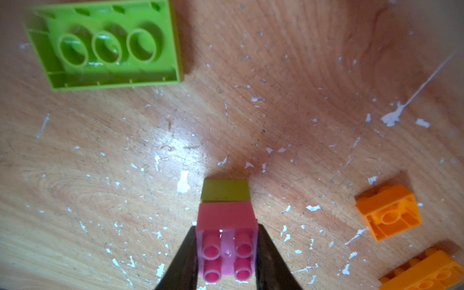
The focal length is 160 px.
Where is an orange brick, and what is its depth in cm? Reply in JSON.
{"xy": [388, 213], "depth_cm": 11.6}
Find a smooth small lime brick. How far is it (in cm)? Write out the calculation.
Location: (225, 190)
Endpoints: (201, 190), (249, 189)
Span in pixels = √((249 − 201)² + (190 − 189)²) = 48 px
Real span ≈ 3.2 cm
Distance = focal length × real span ÷ span in pixels = 160 × 3.2 ÷ 48 = 10.7 cm
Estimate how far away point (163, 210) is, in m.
0.130
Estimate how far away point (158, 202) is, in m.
0.127
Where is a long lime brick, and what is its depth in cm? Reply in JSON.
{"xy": [105, 47], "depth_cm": 8.0}
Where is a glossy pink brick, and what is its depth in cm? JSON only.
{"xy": [226, 215], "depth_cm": 8.8}
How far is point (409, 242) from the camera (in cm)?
14.4
